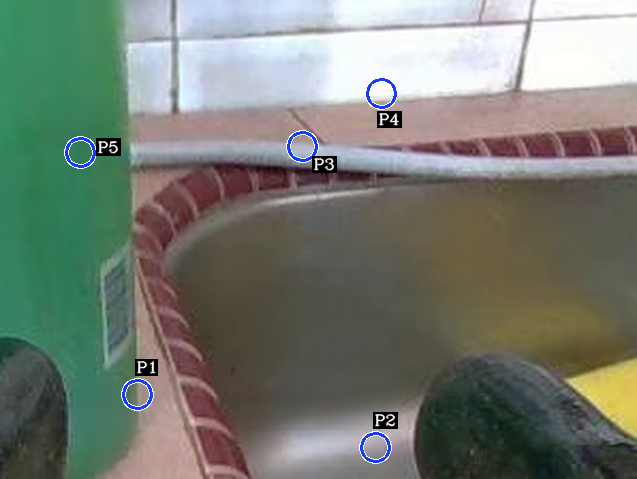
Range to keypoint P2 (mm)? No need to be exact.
425
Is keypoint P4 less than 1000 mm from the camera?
Yep.
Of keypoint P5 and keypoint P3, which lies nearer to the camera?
keypoint P5
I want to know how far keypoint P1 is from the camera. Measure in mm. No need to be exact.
211
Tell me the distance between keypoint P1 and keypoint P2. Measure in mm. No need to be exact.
235
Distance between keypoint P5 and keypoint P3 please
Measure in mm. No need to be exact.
219
